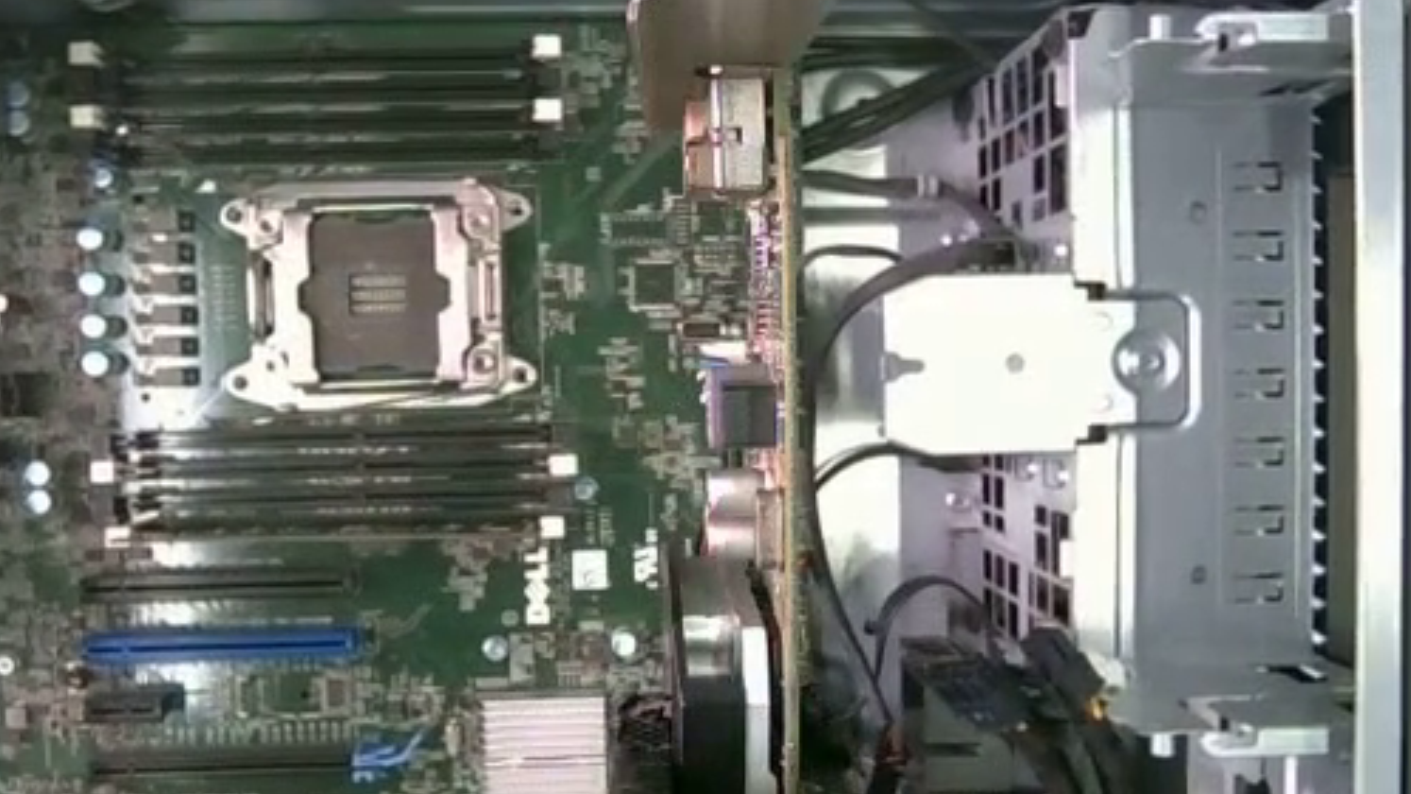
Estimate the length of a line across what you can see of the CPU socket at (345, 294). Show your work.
Physical span: about 8.4 cm
Edges: (250, 298), (502, 290)
Apparent span = sqrt((502 - 250)^2 + (298 - 290)^2) = 252 px
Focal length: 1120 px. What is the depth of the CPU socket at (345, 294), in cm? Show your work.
Distance = focal length * physical span / apparent span = 1120 * 8.4 / 252 = 37.3 cm
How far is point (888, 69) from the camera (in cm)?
39.3
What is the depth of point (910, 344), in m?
0.301
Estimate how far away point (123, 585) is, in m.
0.373
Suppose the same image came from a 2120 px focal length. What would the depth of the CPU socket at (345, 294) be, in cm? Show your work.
Distance = focal length * physical span / apparent span = 2120 * 8.4 / 252 = 70.7 cm
